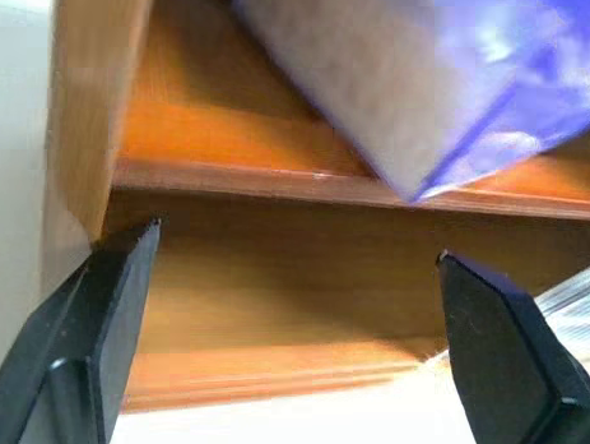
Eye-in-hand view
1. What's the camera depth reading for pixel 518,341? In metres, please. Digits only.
0.083
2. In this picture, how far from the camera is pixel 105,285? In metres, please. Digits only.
0.080
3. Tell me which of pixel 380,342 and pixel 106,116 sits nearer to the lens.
pixel 106,116
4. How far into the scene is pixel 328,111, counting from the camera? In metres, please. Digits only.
0.101
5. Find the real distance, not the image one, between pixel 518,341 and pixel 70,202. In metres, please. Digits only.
0.081
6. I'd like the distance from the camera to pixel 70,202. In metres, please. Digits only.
0.091
